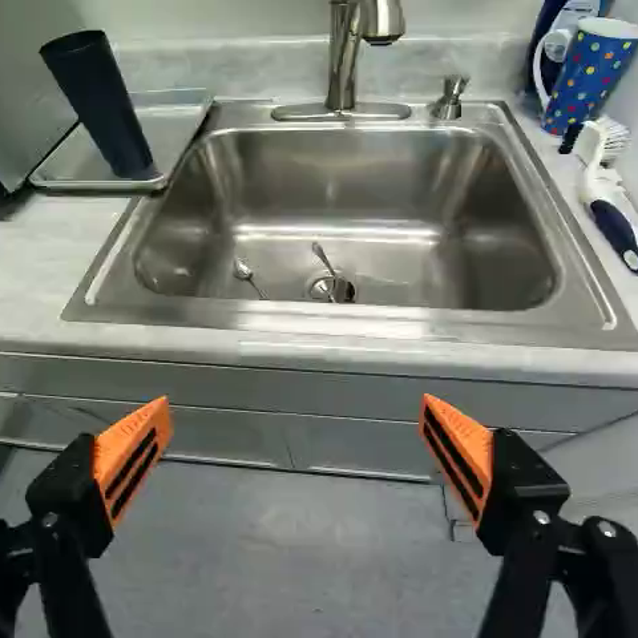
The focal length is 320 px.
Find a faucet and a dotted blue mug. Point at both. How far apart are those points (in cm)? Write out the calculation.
Faucet: pixel (346, 60), depth ≈ 49.3 cm
Dotted blue mug: pixel (589, 79), depth ≈ 43.9 cm
Gap in the image plane ≈ 35.1 cm
Depth gap = 49.3 − 43.9 = 5.4 cm
Distance = √(gap in the image plane² + depth gap²) = √(35.1² + 5.4²) = 35.5 cm
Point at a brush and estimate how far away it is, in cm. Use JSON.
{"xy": [613, 214], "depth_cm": 37.7}
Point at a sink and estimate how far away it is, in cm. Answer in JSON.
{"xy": [493, 219], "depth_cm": 52.1}
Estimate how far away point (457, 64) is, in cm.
57.5
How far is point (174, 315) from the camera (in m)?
0.36
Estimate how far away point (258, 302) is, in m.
0.37
